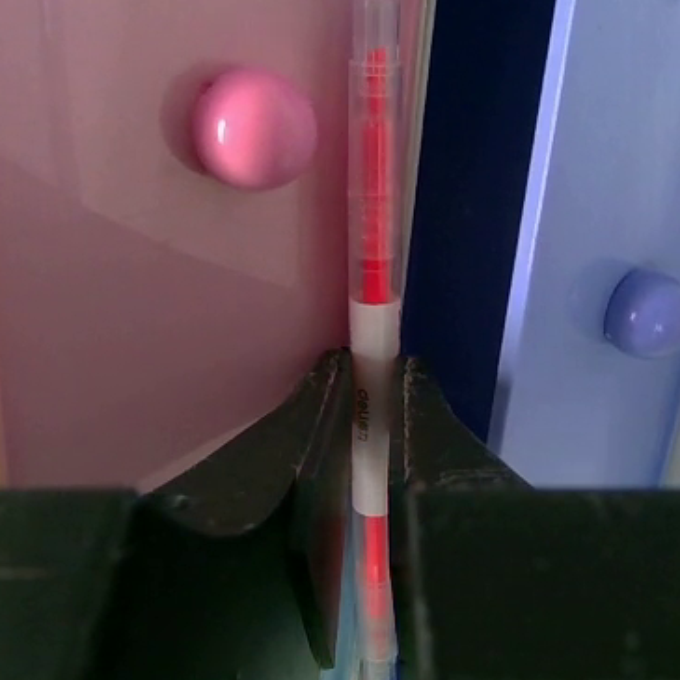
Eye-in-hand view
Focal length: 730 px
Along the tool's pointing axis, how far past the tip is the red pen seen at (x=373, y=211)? 13 millimetres
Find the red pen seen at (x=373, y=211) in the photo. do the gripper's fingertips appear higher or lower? Lower
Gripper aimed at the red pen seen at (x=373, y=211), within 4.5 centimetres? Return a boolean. True
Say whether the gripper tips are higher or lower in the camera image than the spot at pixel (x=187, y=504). Higher
